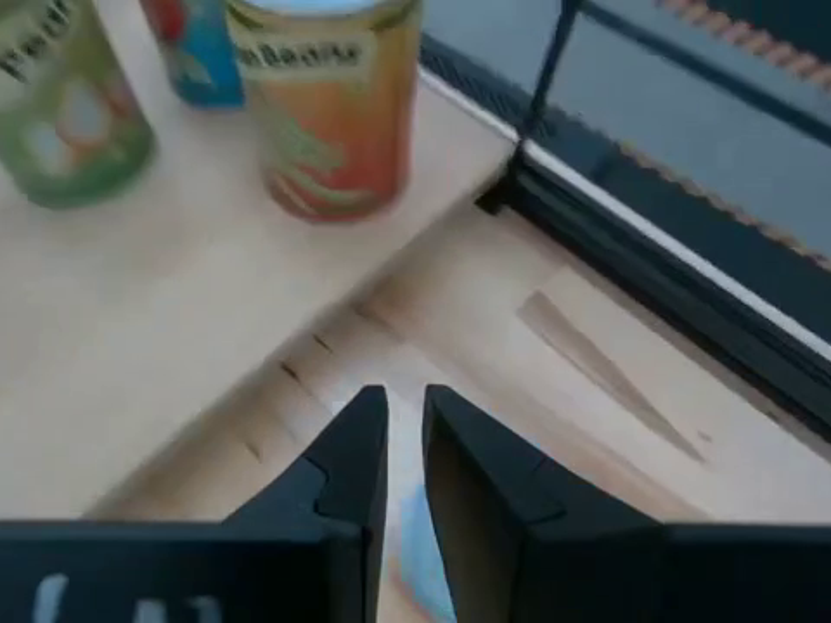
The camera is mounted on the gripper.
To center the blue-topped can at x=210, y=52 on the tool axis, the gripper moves 7.5 centimetres to the left and 7.7 centimetres up.
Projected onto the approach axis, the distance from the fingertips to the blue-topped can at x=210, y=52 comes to 17.9 centimetres.
